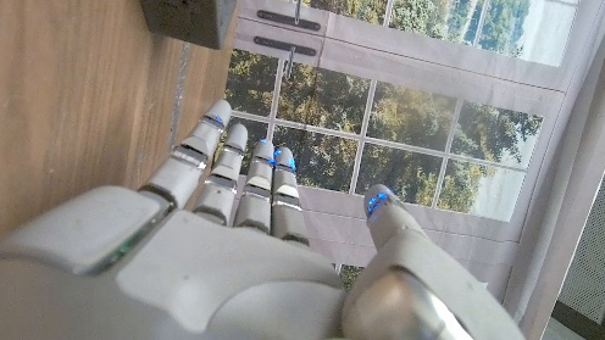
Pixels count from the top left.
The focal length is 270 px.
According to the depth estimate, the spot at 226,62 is 19.5 in from the camera.
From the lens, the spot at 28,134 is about 4.5 in away.
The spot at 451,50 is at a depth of 23.0 in.
